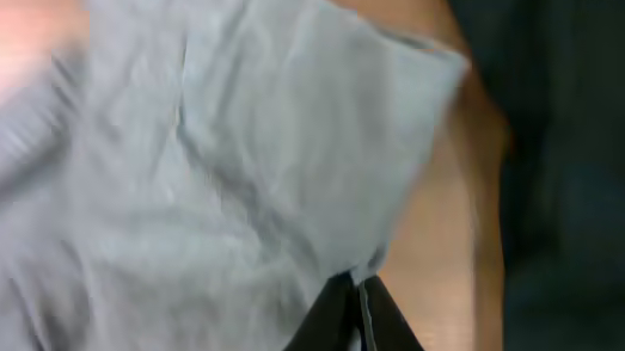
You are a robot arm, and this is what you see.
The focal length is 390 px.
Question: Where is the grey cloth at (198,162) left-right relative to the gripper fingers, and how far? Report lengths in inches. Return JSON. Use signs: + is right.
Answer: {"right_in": -4.0}

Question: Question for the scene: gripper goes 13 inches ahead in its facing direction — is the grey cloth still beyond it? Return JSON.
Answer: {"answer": false}

